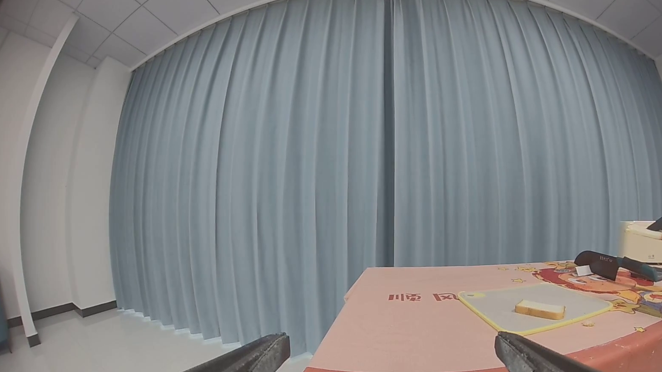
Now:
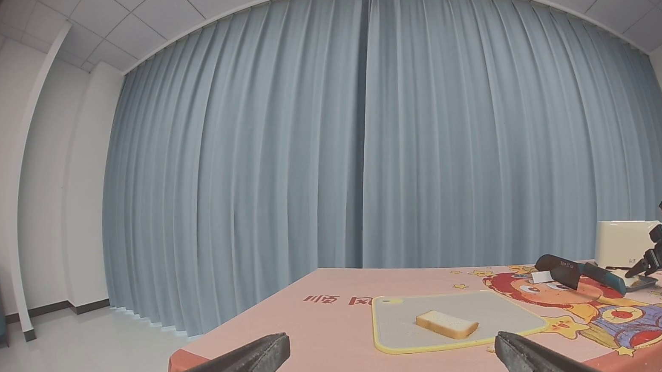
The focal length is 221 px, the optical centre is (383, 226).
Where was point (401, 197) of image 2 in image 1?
[430, 197]
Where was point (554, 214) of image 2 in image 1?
[571, 214]
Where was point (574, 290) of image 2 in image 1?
[613, 281]
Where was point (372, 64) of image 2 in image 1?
[399, 65]
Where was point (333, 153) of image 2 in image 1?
[362, 152]
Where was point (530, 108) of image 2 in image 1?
[548, 113]
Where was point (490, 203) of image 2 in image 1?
[514, 204]
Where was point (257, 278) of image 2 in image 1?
[282, 279]
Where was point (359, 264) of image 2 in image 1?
[393, 263]
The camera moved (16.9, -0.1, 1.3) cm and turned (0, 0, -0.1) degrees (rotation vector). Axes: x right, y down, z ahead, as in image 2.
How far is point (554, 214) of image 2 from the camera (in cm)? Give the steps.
In image 1: (571, 214)
Lens distortion: too large to triangulate
Depth by eye ≈ 118.8 cm
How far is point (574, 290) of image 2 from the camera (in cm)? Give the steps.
In image 1: (613, 281)
Lens distortion: too large to triangulate
Depth by eye ≈ 39.4 cm
